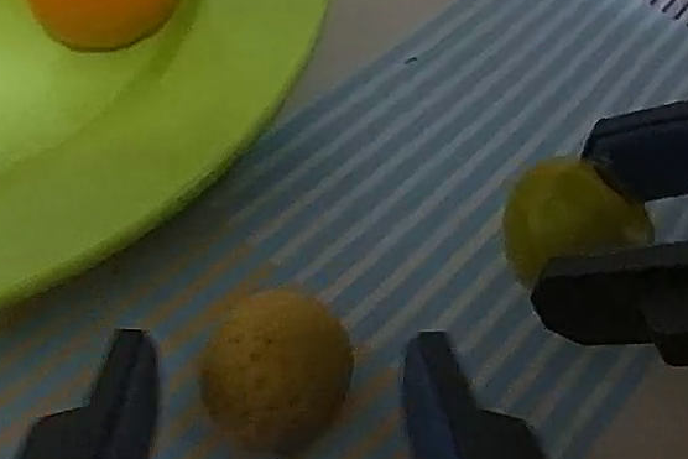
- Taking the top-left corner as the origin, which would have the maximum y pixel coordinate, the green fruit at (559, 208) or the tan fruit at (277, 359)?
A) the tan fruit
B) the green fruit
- A
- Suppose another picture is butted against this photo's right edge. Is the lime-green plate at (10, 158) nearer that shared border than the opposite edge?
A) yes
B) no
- B
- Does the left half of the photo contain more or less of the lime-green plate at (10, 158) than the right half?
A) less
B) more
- B
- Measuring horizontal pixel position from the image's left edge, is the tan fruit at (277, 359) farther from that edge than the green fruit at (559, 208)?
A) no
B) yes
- A
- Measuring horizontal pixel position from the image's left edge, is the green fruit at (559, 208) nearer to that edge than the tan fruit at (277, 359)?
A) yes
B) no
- B
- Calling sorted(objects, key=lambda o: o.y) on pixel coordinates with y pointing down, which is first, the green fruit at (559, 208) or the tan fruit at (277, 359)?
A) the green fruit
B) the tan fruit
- A
